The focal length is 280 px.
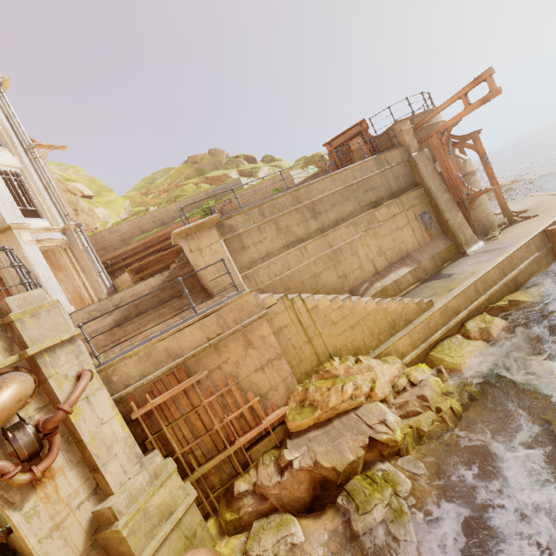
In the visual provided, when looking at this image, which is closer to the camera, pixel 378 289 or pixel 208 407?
pixel 208 407

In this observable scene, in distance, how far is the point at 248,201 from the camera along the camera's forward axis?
17734mm

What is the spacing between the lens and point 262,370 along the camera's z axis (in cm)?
706

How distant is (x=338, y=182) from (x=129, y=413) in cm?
1078

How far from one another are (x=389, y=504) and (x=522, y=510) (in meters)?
2.14

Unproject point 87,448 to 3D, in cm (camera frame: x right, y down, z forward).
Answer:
(-339, 303, 494)

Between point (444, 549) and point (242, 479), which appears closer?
point (444, 549)

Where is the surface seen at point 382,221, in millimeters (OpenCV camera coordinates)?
(4607, -2504, 12234)

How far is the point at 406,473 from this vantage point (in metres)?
5.94

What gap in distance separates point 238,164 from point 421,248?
22992 mm

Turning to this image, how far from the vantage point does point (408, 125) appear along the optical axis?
1328cm

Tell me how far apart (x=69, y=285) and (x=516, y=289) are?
2085 cm

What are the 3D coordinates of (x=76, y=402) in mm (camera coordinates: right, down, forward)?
(-3634, 2253, 5023)

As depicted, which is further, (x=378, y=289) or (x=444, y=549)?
(x=378, y=289)

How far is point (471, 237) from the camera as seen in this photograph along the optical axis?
13133mm

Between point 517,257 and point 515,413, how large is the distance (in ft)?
22.9

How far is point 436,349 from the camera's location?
8.73m

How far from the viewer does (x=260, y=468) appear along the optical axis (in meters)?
6.46

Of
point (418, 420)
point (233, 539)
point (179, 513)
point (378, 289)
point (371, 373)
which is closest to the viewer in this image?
point (179, 513)

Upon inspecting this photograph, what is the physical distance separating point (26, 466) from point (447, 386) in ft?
30.3

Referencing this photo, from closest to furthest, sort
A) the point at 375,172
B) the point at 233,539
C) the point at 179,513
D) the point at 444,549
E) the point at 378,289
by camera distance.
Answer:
the point at 444,549
the point at 179,513
the point at 233,539
the point at 378,289
the point at 375,172

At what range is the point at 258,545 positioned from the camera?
18.0 ft

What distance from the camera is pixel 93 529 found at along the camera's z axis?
480cm
